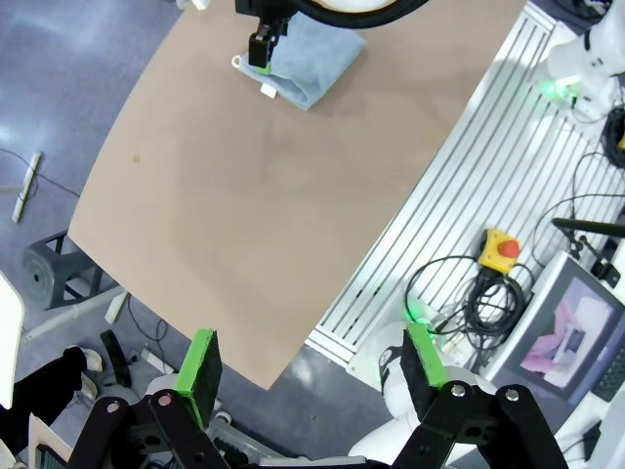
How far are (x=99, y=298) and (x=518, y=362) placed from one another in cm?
164.7

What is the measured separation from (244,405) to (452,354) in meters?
1.324

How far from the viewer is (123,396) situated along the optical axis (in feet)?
5.814

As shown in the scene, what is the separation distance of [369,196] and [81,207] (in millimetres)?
639

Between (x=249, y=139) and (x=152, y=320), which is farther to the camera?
(x=152, y=320)

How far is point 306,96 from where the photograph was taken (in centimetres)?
60.4

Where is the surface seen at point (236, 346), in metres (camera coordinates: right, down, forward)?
(-0.153, 0.215, 0.695)

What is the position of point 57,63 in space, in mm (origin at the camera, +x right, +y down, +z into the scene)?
(-1564, -1094, 1573)

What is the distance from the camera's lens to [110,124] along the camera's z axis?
1.579 metres

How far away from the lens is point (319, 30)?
1.937ft

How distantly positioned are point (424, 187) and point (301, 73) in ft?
1.165

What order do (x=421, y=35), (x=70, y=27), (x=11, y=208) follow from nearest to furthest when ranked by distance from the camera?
(x=421, y=35) < (x=70, y=27) < (x=11, y=208)

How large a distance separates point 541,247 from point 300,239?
58.1 cm

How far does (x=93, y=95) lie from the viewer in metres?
1.570

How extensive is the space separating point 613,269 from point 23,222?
282.9cm

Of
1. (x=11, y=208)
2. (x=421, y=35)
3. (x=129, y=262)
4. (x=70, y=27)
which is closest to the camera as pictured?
(x=421, y=35)

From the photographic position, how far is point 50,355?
6.053 ft

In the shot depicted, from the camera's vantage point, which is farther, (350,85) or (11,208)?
(11,208)

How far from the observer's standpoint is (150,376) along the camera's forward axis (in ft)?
5.659

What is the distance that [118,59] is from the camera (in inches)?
60.13

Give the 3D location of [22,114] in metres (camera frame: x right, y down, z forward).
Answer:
(-1.883, -0.823, 1.648)

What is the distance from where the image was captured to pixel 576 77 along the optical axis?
0.576 meters

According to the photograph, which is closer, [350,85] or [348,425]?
[350,85]
